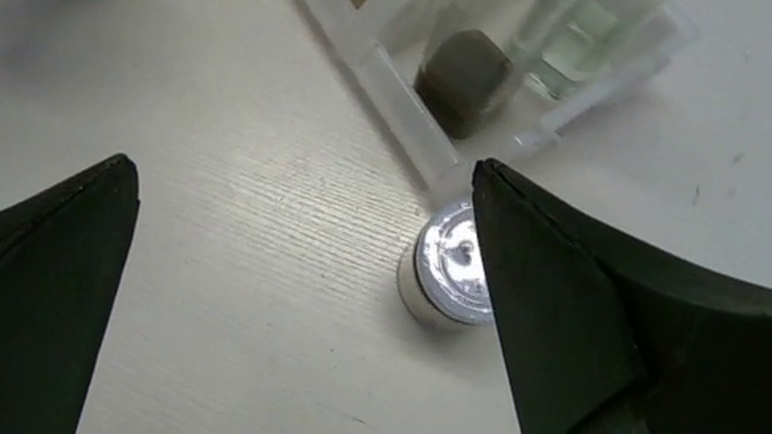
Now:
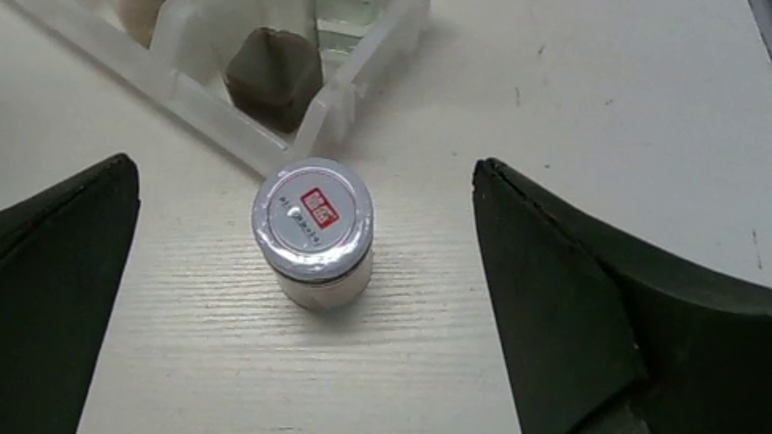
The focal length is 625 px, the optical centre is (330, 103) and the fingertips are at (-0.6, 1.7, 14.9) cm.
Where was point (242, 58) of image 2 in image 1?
[445, 53]
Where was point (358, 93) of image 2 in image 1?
[555, 142]
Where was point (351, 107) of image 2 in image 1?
[538, 148]
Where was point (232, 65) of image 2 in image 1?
[435, 59]
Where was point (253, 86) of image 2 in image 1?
[449, 88]
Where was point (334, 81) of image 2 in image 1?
[539, 124]
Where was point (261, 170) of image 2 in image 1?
[419, 166]
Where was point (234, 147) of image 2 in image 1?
[402, 134]
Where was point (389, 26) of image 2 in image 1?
[613, 86]
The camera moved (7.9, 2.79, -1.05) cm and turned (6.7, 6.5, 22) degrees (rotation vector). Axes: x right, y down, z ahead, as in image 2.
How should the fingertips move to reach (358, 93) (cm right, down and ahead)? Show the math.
Match in image 1: (555, 142)
Lens distortion: small
With the camera's turn undone = (555, 142) rotated by (-6.7, -6.5, -22) degrees = (492, 140)
Disparity in x = 492 - 358 = 134 px
Pixels from centre = 492 - 330 = 162 px
Depth = (focal length × move right - pixels from centre × move ahead) / disparity = (625 × 7.9 - 162 × (-1.05)) / 134 = (4937.5 - (-170.1)) / 134 = 5107.6 / 134 = 38.1 cm
Right of the camera = (x - centre x) × depth / focal length = (358 - 330) × 38.1 / 625 = 1.7 cm
Down from the camera = (y - centre y) × depth / focal length = (93 - 103) × 38.1 / 625 = -0.6 cm
From the fingertips = (right, down, depth) - fingertips = (1.7, -0.6, 38.1) - (-0.6, 1.7, 14.9) = (2.3, -2.3, 23.2) cm
If I closed now, would that point be between the fingertips? no
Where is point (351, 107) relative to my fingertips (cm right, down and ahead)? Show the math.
Match in image 1: (538, 148)
Lens distortion: small
With the camera's turn undone = (538, 148) rotated by (-6.7, -6.5, -22) degrees = (480, 151)
Disparity in x = 480 - 351 = 129 px
Pixels from centre = 480 - 330 = 150 px
Depth = (focal length × move right - pixels from centre × move ahead) / disparity = (625 × 7.9 - 150 × (-1.05)) / 129 = (4937.5 - (-157.5)) / 129 = 5095 / 129 = 39.5 cm
Right of the camera = (x - centre x) × depth / focal length = (351 - 330) × 39.5 / 625 = 1.3 cm
Down from the camera = (y - centre y) × depth / focal length = (107 - 103) × 39.5 / 625 = 0.3 cm
From the fingertips = (right, down, depth) - fingertips = (1.3, 0.3, 39.5) - (-0.6, 1.7, 14.9) = (1.9, -1.4, 24.6) cm
If I closed now, would that point be between the fingertips? no
